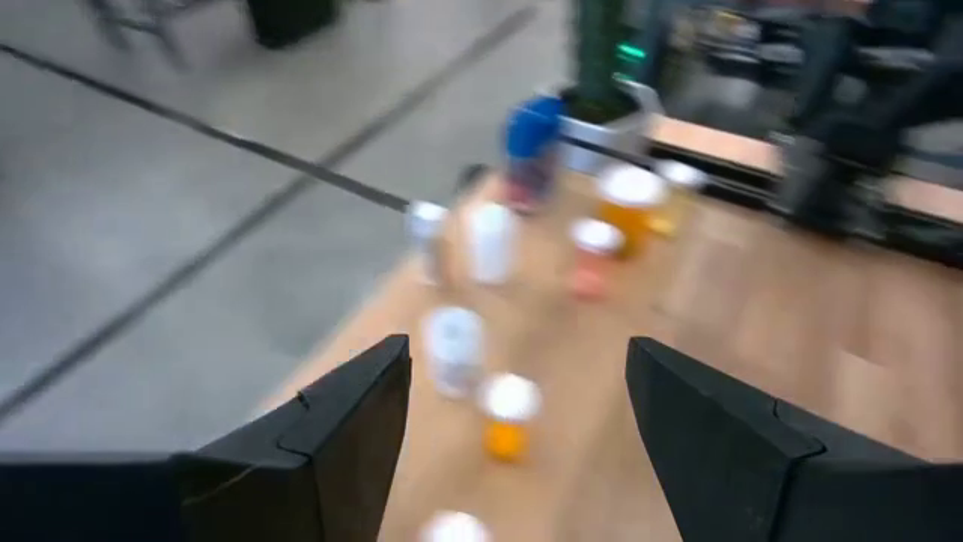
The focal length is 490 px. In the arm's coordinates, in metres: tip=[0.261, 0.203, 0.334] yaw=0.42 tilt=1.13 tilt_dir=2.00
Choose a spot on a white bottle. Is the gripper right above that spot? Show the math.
White bottle: pixel (492, 223)
Going straight down, the gripper lands: below the image
Gap right in the image: about -0.007 m
Gap up in the image: about 0.215 m
Image right, in the arm's axes = (cos(yaw), sin(yaw)) = (cos(0.42), sin(0.42)) = (0.913, 0.408)
Image up, in the arm's axes = (-sin(yaw), cos(yaw)) = (-0.408, 0.913)
Move = gap right * image right + gap up * image up = -0.007 * (0.913, 0.408) + 0.215 * (-0.408, 0.913) = (-0.094, 0.193) m
New position = tip + move = (0.261, 0.203) + (-0.094, 0.193) = (0.167, 0.396) m
Length of the move = sqrt((-0.094)^2 + 0.193^2) = 0.215 m
Lined up (within 0.02 m)? 0.215 >= 0.02, so no
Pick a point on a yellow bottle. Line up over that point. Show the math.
Yellow bottle: pixel (629, 185)
Going straight down, the gripper lands: below the image
Gap right in the image: about 0.099 m
Gap up in the image: about 0.248 m
Image right, in the arm's axes = (cos(yaw), sin(yaw)) = (cos(0.42), sin(0.42)) = (0.913, 0.408)
Image up, in the arm's axes = (-sin(yaw), cos(yaw)) = (-0.408, 0.913)
Move = gap right * image right + gap up * image up = 0.099 * (0.913, 0.408) + 0.248 * (-0.408, 0.913) = (-0.011, 0.267) m
New position = tip + move = (0.261, 0.203) + (-0.011, 0.267) = (0.250, 0.470) m
Length of the move = sqrt((-0.011)^2 + 0.267^2) = 0.267 m
Lined up before the move (within 0.02 m)? 0.267 >= 0.02, so no
